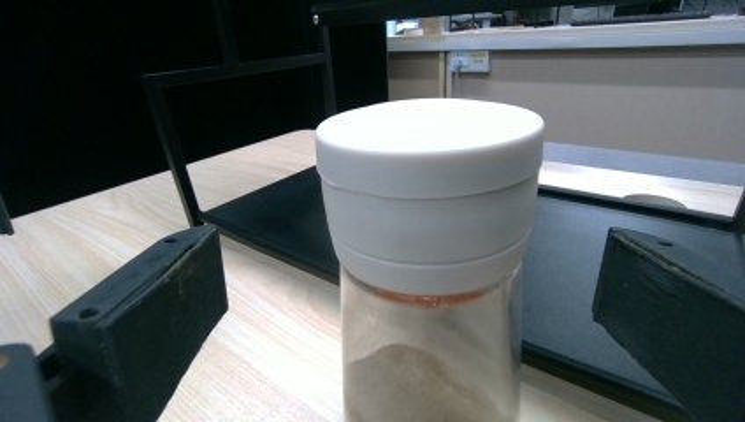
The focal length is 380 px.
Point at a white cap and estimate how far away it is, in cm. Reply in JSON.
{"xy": [431, 162], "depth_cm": 8.0}
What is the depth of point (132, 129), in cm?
120.4
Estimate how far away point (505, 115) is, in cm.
10.3
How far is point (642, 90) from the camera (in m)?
1.264
